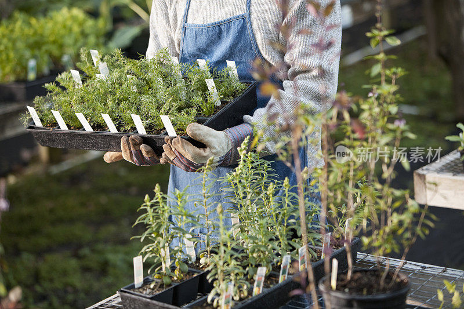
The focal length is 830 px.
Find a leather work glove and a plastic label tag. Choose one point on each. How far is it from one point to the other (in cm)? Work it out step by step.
Leather work glove: at (213, 147), depth: about 198.9 cm
Plastic label tag: at (138, 271), depth: about 180.9 cm
Difference across the image: about 31.5 cm
Depth difference = 198.9 - 180.9 = 18.0 cm
Straight-line distance = sqrt(difference across the image^2 + depth difference^2) = sqrt(31.5^2 + 18.0^2) = 36.3 cm
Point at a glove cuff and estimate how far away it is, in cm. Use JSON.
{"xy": [236, 142], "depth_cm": 205.4}
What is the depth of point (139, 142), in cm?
204.6
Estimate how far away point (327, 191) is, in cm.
161.6
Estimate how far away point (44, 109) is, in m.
2.302
